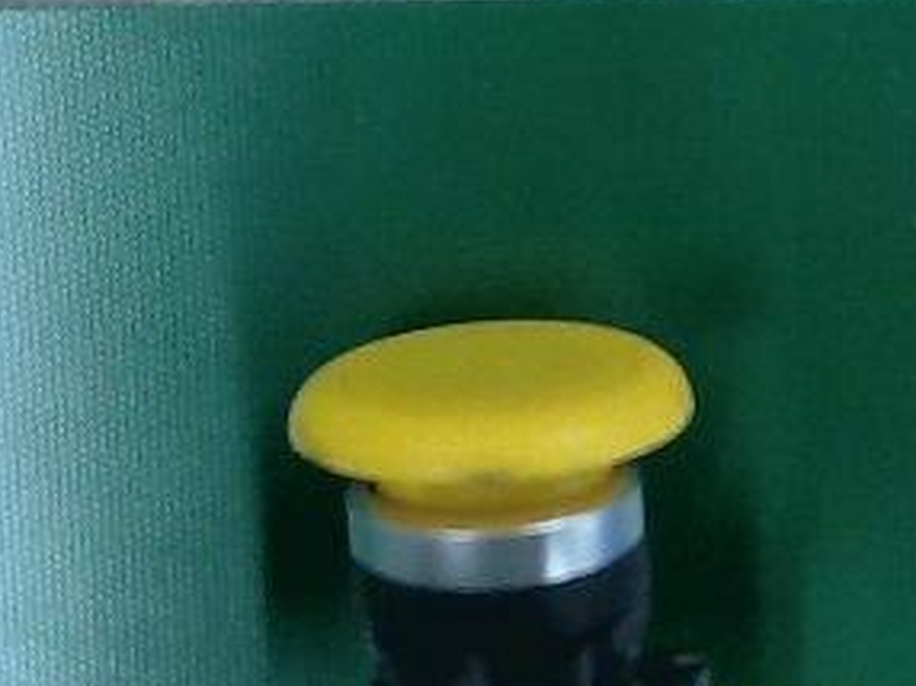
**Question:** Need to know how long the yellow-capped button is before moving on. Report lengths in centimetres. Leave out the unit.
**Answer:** 4.1

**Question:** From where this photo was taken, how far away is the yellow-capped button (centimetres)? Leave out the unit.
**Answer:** 14.5

